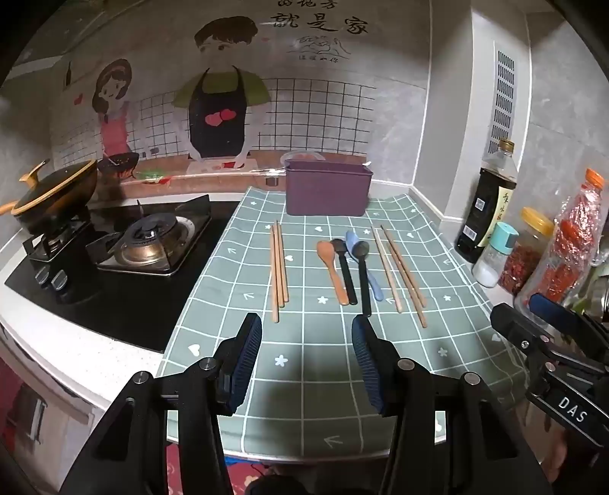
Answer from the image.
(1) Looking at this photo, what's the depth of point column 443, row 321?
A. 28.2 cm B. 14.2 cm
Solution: A
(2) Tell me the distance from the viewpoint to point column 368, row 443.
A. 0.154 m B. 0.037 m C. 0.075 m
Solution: A
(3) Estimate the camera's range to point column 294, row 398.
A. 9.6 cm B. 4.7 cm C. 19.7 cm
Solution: C
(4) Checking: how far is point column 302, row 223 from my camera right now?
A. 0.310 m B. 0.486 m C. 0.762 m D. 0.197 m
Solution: B
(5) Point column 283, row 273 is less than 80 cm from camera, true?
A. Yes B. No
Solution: A
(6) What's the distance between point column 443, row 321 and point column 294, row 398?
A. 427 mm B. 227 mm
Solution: B
